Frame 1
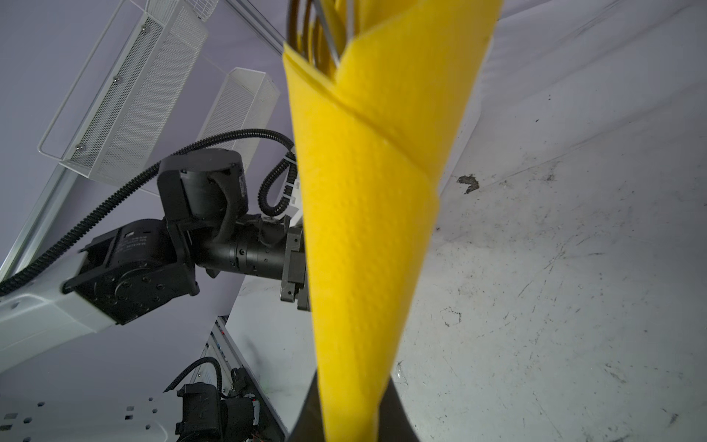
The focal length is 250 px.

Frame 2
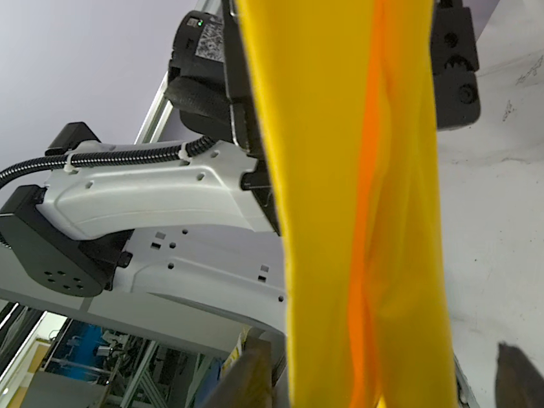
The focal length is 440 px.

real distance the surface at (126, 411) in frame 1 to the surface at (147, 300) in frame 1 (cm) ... 23.9
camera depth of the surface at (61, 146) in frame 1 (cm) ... 45.5
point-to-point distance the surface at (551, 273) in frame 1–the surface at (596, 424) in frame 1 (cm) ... 11.5
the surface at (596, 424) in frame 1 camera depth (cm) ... 20.1
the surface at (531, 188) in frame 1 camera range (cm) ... 29.1
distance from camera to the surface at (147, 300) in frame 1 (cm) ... 22.5
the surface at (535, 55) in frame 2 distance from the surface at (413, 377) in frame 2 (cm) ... 52.5
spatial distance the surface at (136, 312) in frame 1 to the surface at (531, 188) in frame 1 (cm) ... 42.9
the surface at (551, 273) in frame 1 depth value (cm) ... 25.2
